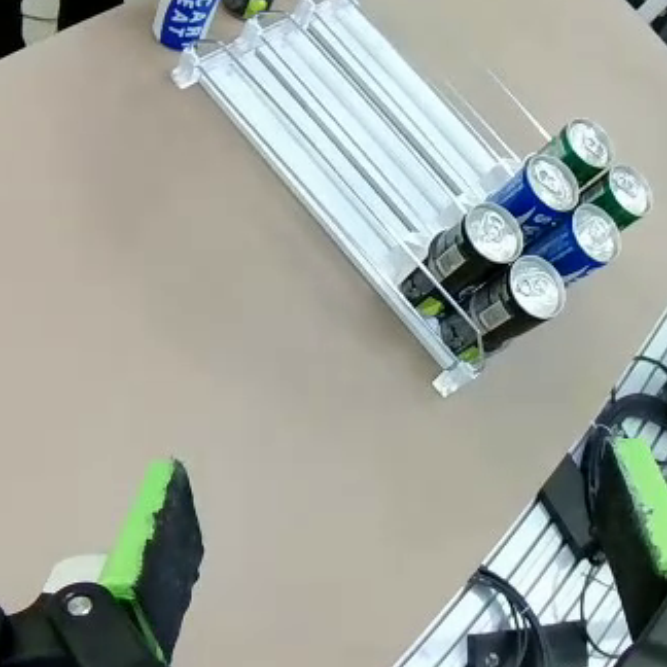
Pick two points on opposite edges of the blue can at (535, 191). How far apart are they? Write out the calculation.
Physical span ≈ 5.1 cm
Opposite edges: (519, 173), (560, 219)
Span in the image = √((560 − 519)² + (219 − 173)²) = 62 px
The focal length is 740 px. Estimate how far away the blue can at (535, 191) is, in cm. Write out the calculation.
Depth = focal length × physical span ÷ span in the image = 740 × 5.1 ÷ 62 = 60.9 cm
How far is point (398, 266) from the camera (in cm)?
66.8
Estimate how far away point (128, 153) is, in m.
0.61
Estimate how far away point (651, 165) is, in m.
0.89
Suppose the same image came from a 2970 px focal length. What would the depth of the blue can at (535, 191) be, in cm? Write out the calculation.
Depth = focal length × physical span ÷ span in the image = 2970 × 5.1 ÷ 62 = 244.3 cm
